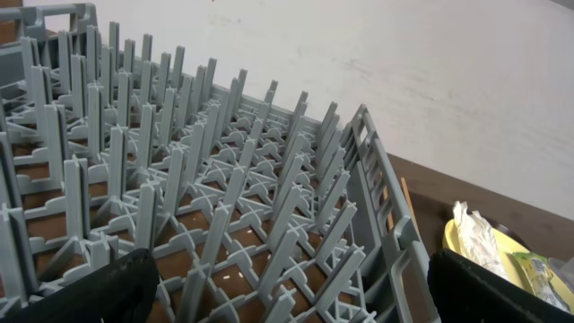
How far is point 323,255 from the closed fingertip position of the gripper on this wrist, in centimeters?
21.3

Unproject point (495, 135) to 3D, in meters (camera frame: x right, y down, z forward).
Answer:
(0.426, -0.054, 0.597)

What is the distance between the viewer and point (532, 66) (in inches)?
20.83

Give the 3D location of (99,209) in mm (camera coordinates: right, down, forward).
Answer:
(-177, 44, 268)

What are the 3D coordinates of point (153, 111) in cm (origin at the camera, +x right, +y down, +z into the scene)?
(-13.7, -5.1, 29.3)

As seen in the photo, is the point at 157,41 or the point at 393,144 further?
the point at 393,144

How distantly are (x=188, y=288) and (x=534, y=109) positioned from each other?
69.0 cm

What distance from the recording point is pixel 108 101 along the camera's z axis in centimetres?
40.8

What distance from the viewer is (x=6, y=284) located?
0.184 meters

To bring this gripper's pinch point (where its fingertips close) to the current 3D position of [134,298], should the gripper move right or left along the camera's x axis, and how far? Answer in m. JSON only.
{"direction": "left", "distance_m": 0.045}

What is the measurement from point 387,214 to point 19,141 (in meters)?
0.395

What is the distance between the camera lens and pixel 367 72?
560 millimetres

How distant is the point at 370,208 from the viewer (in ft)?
1.101

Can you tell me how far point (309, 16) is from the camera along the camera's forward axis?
0.523 m

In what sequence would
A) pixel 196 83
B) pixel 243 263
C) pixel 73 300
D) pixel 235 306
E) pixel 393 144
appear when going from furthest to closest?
pixel 393 144 → pixel 196 83 → pixel 243 263 → pixel 235 306 → pixel 73 300

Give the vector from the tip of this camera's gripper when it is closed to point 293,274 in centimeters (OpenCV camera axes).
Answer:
(0.5, 7.3, 18.2)

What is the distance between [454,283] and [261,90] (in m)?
0.555

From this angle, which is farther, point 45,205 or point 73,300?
point 45,205

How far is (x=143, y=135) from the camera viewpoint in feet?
1.000

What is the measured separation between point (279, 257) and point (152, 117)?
18.9 centimetres

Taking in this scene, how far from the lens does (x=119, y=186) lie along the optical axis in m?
0.273

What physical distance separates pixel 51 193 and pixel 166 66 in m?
0.254

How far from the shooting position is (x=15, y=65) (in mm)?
355

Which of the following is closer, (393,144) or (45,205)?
(45,205)

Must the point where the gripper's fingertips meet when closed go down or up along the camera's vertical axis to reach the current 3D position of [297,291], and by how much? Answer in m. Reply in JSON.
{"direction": "down", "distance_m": 0.086}

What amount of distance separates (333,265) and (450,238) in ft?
0.690

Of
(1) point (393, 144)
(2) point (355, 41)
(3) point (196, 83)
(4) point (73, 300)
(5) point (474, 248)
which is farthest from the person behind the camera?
(1) point (393, 144)
